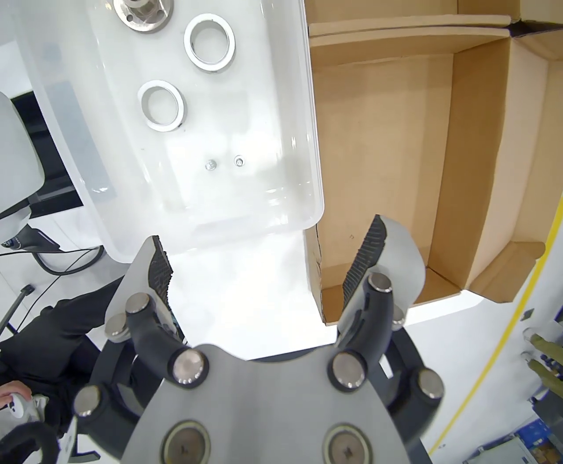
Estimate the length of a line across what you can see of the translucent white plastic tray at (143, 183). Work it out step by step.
Actual size ≈ 19.5 cm
Edge pixels: (51, 132), (314, 106)
Size in pixels = sqrt((314 - 51)^2 + (132 - 106)^2) = 264 px
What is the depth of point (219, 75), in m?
0.221
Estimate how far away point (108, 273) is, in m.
1.029
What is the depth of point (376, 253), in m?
0.093
